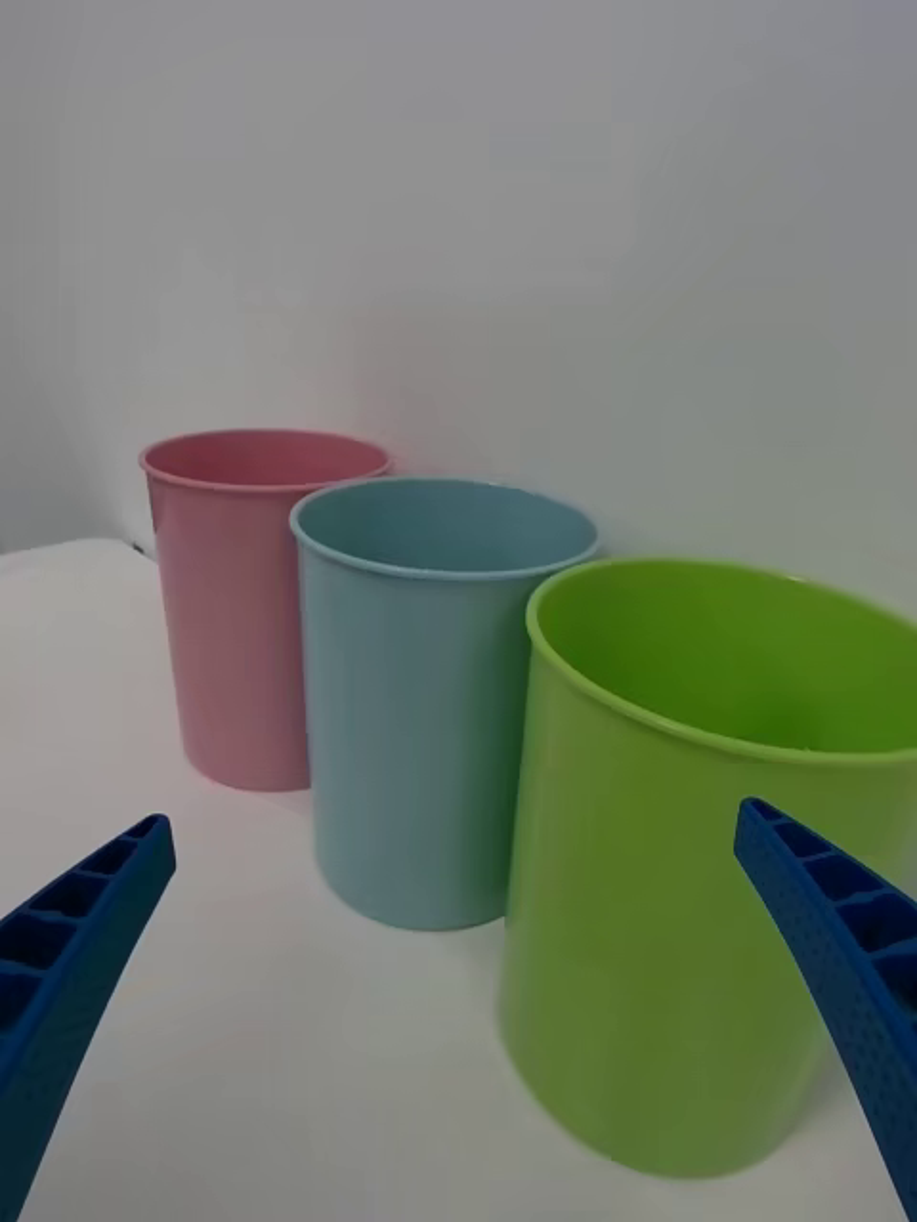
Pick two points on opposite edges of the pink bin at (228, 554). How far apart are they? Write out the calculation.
Real span ≈ 25.2 cm
Opposite edges: (189, 757), (273, 430)
Span in the image = √((273 − 189)² + (757 − 430)²) = 338 px
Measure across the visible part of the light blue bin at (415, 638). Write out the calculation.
Real span ≈ 26.1 cm
Opposite edges: (349, 901), (457, 479)
Span in the image = √((457 − 349)² + (901 − 479)²) = 436 px
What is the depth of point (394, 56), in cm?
45.2
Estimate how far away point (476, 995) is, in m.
0.39
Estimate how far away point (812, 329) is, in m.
0.34
